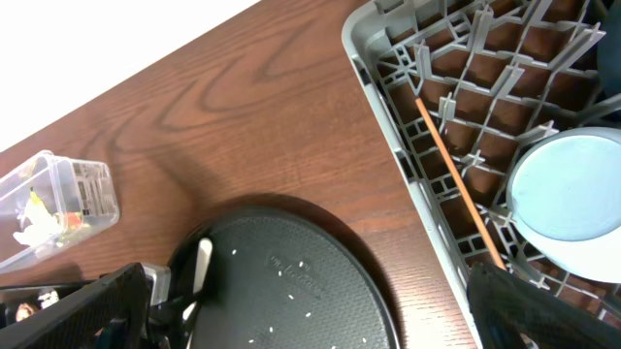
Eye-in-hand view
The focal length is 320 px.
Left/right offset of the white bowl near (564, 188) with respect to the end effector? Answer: right: 0.19 m
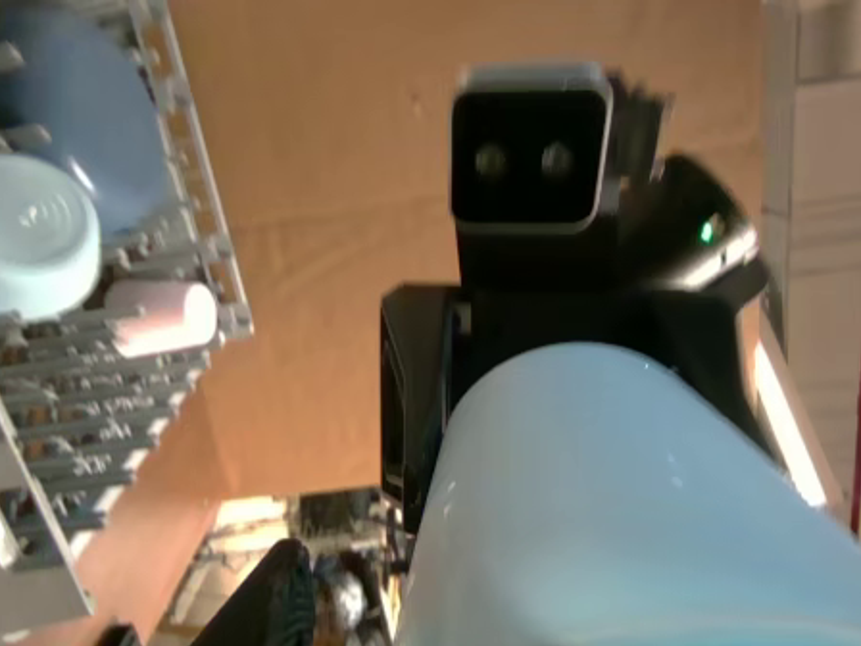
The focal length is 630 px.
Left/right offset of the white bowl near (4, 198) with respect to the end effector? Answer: left: 0.25 m
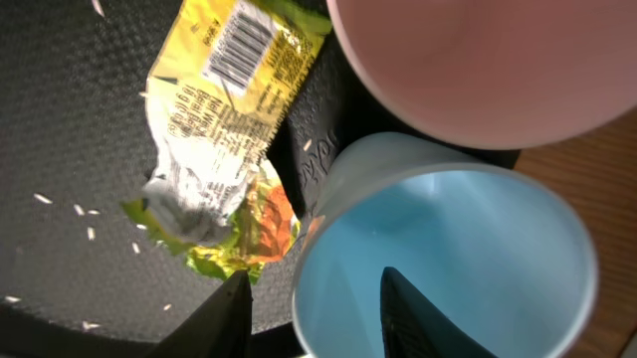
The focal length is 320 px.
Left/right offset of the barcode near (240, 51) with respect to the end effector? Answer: left: 0.03 m
